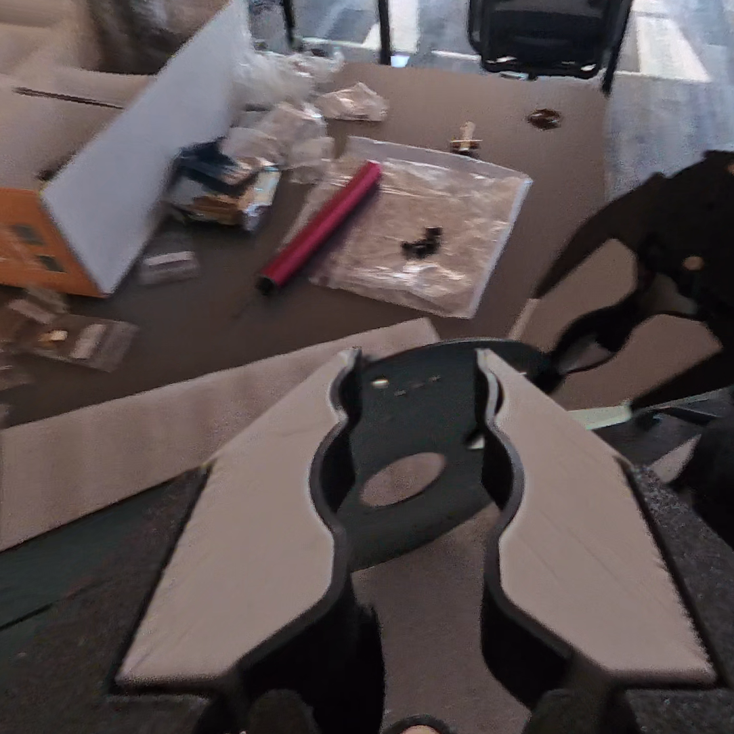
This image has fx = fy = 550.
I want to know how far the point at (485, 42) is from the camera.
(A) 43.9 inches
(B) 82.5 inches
(B)

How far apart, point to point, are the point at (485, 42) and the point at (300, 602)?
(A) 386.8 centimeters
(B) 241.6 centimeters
(B)

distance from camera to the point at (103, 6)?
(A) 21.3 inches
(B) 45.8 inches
(A)

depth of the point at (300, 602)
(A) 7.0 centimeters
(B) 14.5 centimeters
(A)

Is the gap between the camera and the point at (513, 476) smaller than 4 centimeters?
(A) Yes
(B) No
(B)

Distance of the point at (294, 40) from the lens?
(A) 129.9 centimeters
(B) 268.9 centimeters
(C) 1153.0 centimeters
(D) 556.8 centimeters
(B)

